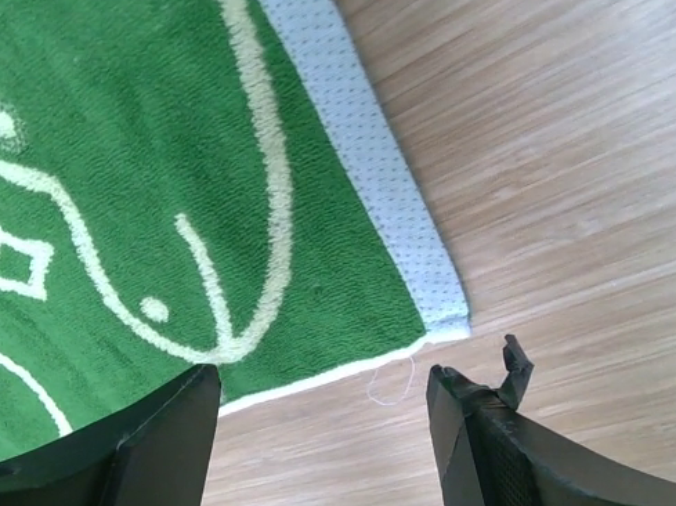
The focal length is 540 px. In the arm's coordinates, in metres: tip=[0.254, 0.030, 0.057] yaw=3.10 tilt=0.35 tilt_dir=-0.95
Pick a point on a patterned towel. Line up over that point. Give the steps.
Patterned towel: at (149, 179)
Where the gripper would land: (353, 286)
Error right in the image ≈ -0.068 m
Error up in the image ≈ 0.034 m
Image right, in the arm's axes = (cos(yaw), sin(yaw)) = (cos(3.10), sin(3.10)) = (-0.999, 0.042)
Image up, in the arm's axes = (-sin(yaw), cos(yaw)) = (-0.042, -0.999)
Move = error right × image right + error up × image up = -0.068 × (-0.999, 0.042) + 0.034 × (-0.042, -0.999) = (0.067, -0.037) m
Target = tip + move = (0.254, 0.030) + (0.067, -0.037) = (0.321, -0.007) m
Distance to move = √(0.067² + (-0.037)²) = 0.077 m
Lined up already (within 0.02 m)? 0.077 ≥ 0.02, so no
